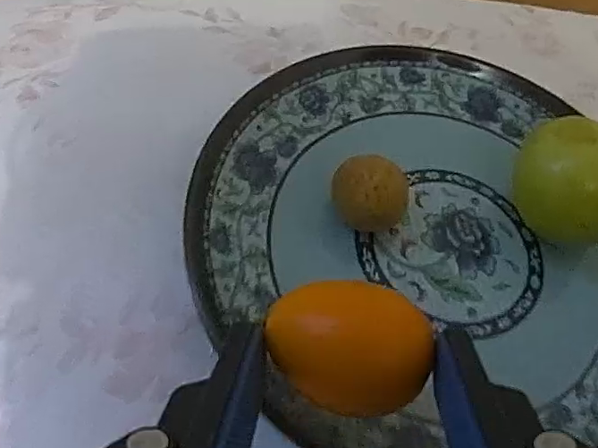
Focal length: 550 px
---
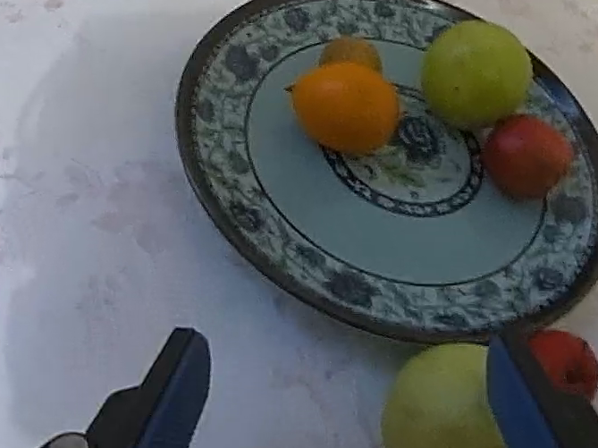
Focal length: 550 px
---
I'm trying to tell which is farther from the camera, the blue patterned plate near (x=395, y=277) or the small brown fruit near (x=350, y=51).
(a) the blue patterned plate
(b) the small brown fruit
b

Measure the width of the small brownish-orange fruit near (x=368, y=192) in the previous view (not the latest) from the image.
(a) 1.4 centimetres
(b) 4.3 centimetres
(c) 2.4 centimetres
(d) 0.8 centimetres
c

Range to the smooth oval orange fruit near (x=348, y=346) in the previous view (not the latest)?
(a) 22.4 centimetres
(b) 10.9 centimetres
b

